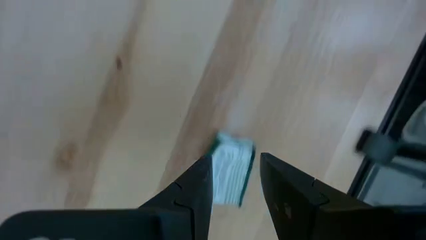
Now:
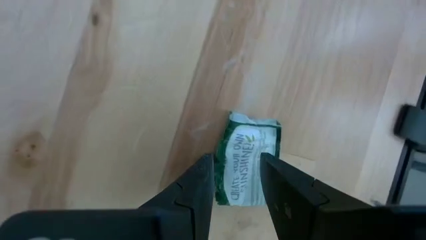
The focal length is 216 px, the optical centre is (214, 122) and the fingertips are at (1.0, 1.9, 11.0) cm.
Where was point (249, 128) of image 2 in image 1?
[231, 145]
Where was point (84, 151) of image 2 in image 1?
[106, 159]
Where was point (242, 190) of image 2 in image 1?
[219, 193]
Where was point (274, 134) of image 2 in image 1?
[250, 151]
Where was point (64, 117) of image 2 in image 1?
[93, 135]
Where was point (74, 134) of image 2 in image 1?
[100, 147]
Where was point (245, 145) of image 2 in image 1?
[226, 159]
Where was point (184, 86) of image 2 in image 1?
[184, 111]
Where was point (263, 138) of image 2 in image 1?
[241, 154]
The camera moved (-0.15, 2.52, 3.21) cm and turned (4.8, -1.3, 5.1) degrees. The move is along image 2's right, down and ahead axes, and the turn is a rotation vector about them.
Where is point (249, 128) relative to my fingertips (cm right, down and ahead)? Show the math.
Same point in image 1: (231, 145)
Lens distortion: small
Corrected for the turn = (231, 145) rotated by (-4.8, 1.3, -5.1) degrees = (239, 162)
Shift in y = 162 - 128 = 34 px
Pixels from centre = 162 - 122 = 40 px
Depth = (focal length * move down - pixels from centre * move ahead) / shift = (216 * 2.52 - 40 * 3.21) / 34 = (544.32 - 128.4) / 34 = 415.92 / 34 = 12.2 cm
Right of the camera = (x - centre x) * depth / focal length = (249 - 214) * 12.2 / 216 = 2.0 cm
Down from the camera = (y - centre y) * depth / focal length = (128 - 122) * 12.2 / 216 = 0.3 cm
Offset = (right, down, depth) - fingertips = (2.0, 0.3, 12.2) - (1.0, 1.9, 11.0) = (1.0, -1.6, 1.2) cm
Is that point where the fingertips would close? no
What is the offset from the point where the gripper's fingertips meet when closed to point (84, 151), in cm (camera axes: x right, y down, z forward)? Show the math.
Same point in image 1: (106, 159)
Lens distortion: small
Corrected for the turn = (106, 159) rotated by (-4.8, 1.3, -5.1) degrees = (115, 187)
Shift in y = 187 - 151 = 36 px
Pixels from centre = 187 - 122 = 65 px
Depth = (focal length * move down - pixels from centre * move ahead) / shift = (216 * 2.52 - 65 * 3.21) / 36 = (544.32 - 208.65) / 36 = 335.67 / 36 = 9.3 cm
Right of the camera = (x - centre x) * depth / focal length = (84 - 214) * 9.3 / 216 = -5.6 cm
Down from the camera = (y - centre y) * depth / focal length = (151 - 122) * 9.3 / 216 = 1.2 cm
Offset = (right, down, depth) - fingertips = (-5.6, 1.2, 9.3) - (1.0, 1.9, 11.0) = (-6.6, -0.7, -1.7) cm
Is that point where the fingertips would close? no
